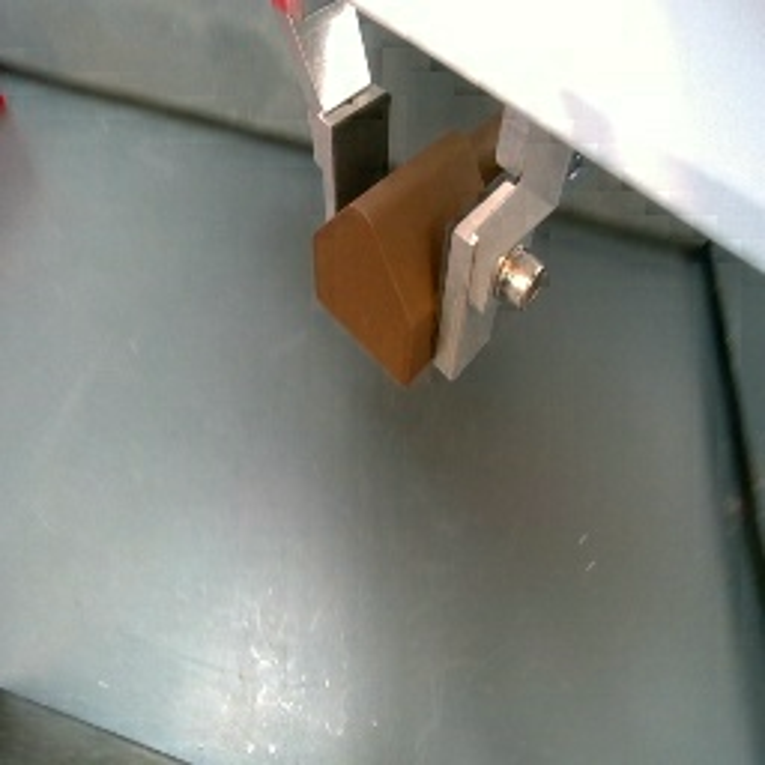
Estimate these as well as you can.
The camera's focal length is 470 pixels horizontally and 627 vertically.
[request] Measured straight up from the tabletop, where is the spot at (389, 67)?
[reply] About 1.3 inches
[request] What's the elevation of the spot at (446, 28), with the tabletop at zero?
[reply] About 4.5 inches
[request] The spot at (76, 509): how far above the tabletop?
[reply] About 0.0 inches
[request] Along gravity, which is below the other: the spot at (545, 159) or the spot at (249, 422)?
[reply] The spot at (249, 422)
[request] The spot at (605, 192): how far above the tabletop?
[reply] About 0.6 inches
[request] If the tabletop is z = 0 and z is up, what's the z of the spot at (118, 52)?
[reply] About 0.7 inches
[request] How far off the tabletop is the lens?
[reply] About 5.9 inches
